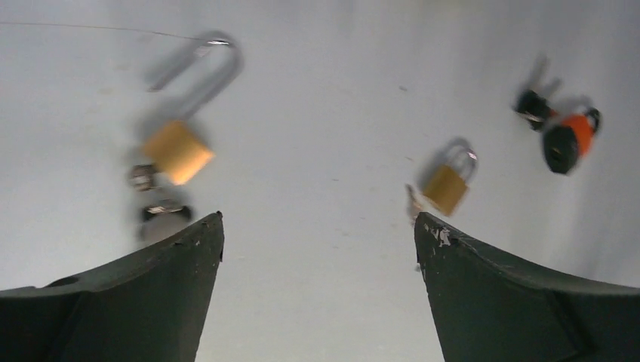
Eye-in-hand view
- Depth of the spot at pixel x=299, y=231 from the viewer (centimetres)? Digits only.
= 23.6
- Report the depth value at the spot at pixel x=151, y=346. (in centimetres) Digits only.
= 8.6
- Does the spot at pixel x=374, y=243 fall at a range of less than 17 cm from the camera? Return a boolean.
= false
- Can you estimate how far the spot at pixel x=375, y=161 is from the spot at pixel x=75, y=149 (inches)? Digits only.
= 7.4
